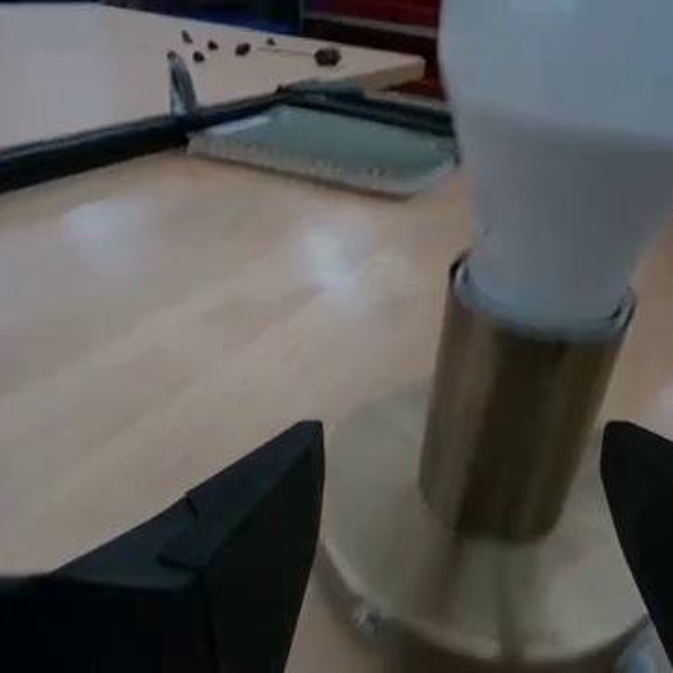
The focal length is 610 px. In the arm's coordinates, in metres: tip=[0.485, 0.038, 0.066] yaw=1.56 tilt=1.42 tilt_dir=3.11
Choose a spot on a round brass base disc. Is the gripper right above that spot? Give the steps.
Round brass base disc: at (477, 589)
Where the gripper would land: (421, 625)
Error right in the picture ≈ 0.013 m
Error up in the picture ≈ 0.009 m
Picture right, in the arm's axes = (cos(yaw), sin(yaw)) = (cos(1.56), sin(1.56)) = (0.011, 1.000)
Picture up, in the arm's axes = (-sin(yaw), cos(yaw)) = (-1.000, 0.011)
Move = error right · picture right + error up · picture up = 0.013 · (0.011, 1.000) + 0.009 · (-1.000, 0.011) = (-0.009, 0.013) m
Goal = tip + move = (0.485, 0.038) + (-0.009, 0.013) = (0.476, 0.051) m
Distance to move = √((-0.009)² + 0.013²) = 0.016 m
Lined up (within 0.02 m)? 0.016 < 0.02, so yes
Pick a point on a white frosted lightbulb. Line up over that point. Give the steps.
White frosted lightbulb: at (608, 131)
Where the gripper would land: (421, 625)
Error right in the picture ≈ 0.014 m
Error up in the picture ≈ 0.010 m
Picture right, in the arm's axes = (cos(yaw), sin(yaw)) = (cos(1.56), sin(1.56)) = (0.011, 1.000)
Picture up, in the arm's axes = (-sin(yaw), cos(yaw)) = (-1.000, 0.011)
Move = error right · picture right + error up · picture up = 0.014 · (0.011, 1.000) + 0.010 · (-1.000, 0.011) = (-0.010, 0.014) m
Goal = tip + move = (0.485, 0.038) + (-0.010, 0.014) = (0.475, 0.052) m
Distance to move = √((-0.010)² + 0.014²) = 0.017 m
Lined up before the move (within 0.02 m)? 0.017 < 0.02, so yes
